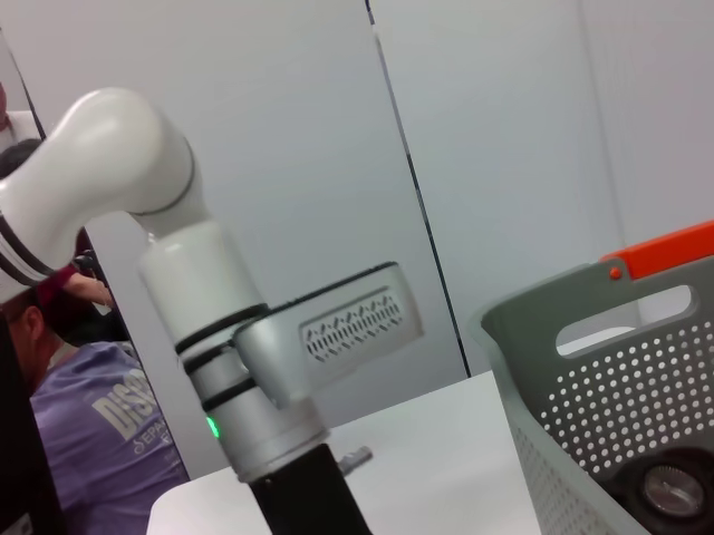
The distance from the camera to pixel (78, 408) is 119.8 centimetres.
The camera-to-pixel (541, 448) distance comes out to 36.9 centimetres.
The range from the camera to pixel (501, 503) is 57.6 centimetres.
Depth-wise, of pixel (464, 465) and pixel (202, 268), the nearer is pixel (202, 268).
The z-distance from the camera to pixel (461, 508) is 58.4 centimetres.
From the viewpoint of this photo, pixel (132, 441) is 120.4 centimetres away.
